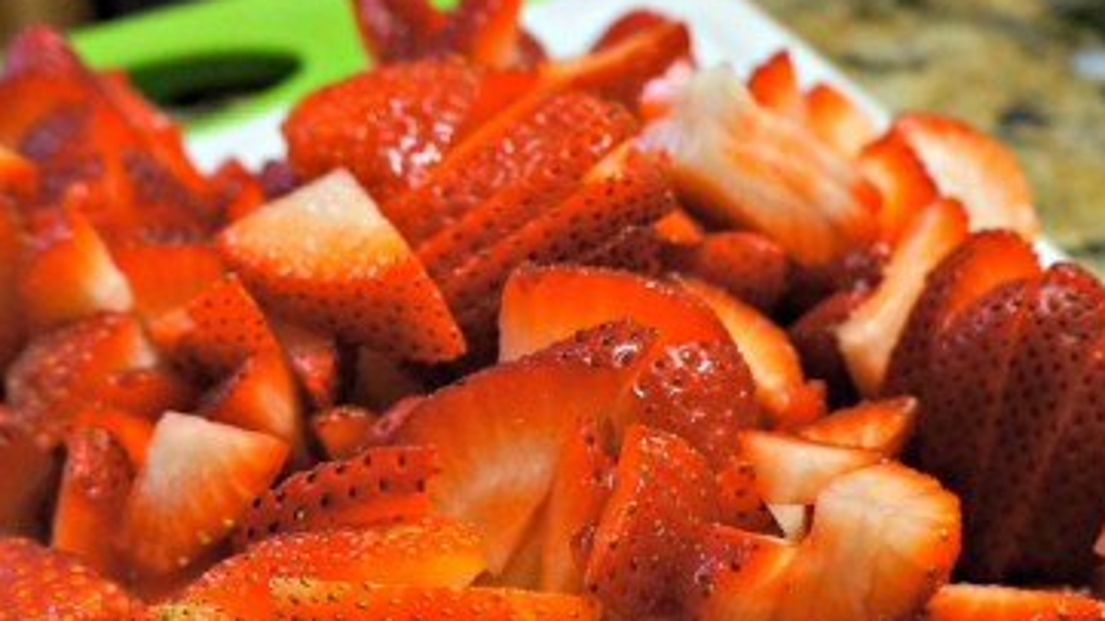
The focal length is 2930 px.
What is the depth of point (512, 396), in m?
0.28
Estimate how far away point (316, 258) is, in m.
0.32
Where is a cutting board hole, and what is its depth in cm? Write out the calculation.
Pixel: (212, 78)
Opposite edges: (136, 87), (298, 71)
Apparent span = sqrt((298 - 136)^2 + (87 - 71)^2) = 163 px
Actual span: about 2.4 cm
Depth = focal length * actual span / apparent span = 2930 * 2.4 / 163 = 43.1 cm
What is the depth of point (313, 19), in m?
0.44
